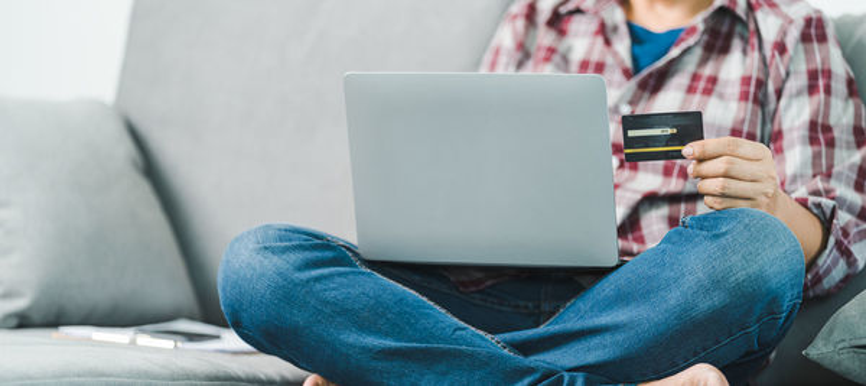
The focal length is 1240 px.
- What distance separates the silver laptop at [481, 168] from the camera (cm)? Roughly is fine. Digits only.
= 135
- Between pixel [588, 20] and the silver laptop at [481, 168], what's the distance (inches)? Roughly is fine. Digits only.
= 23
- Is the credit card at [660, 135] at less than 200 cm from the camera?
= Yes.
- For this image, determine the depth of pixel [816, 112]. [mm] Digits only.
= 1637
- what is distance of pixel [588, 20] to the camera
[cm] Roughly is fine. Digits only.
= 185
